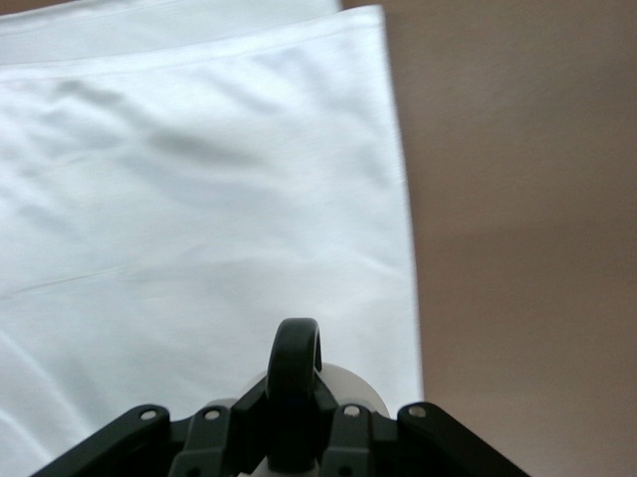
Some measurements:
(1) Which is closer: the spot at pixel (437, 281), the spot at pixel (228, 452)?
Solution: It's the spot at pixel (228, 452).
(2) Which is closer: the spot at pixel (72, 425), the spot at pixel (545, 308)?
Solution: It's the spot at pixel (545, 308).
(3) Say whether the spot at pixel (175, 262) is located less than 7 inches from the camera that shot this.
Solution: nope
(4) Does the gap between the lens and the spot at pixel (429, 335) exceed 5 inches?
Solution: yep
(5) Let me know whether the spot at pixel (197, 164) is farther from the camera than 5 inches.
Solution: yep
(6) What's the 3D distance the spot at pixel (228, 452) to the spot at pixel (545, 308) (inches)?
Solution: I get 10.2 inches.
